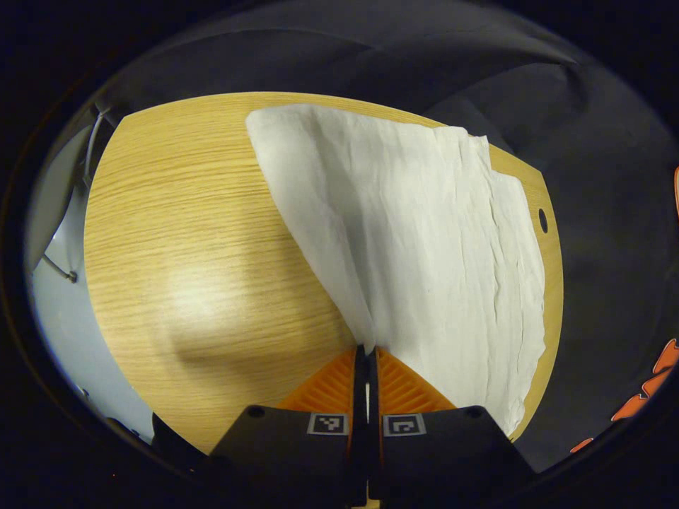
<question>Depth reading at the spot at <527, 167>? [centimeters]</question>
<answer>30.6</answer>
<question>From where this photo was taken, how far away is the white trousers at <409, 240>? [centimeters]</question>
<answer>15.8</answer>
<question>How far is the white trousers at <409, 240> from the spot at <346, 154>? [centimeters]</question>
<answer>8.4</answer>
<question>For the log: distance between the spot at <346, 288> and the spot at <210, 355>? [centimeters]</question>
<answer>9.9</answer>
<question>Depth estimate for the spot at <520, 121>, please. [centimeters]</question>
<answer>33.0</answer>
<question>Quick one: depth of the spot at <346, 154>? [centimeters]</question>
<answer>14.6</answer>
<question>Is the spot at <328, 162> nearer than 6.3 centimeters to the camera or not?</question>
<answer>No</answer>
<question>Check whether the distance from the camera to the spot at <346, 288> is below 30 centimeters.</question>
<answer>Yes</answer>
